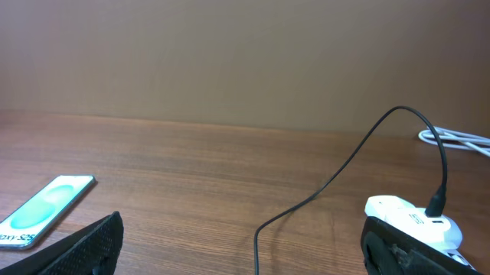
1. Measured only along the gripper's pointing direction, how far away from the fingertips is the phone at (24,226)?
Approx. 17 cm.
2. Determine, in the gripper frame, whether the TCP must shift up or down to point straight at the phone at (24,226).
Move the gripper down.
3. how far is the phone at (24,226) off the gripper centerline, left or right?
Should be 28 cm to the left.
